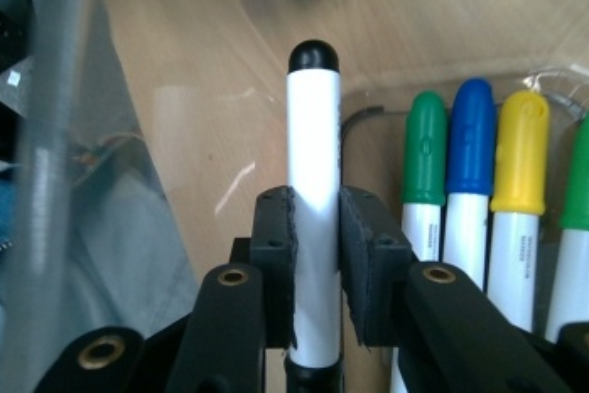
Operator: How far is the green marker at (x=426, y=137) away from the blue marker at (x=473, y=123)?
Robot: 18mm
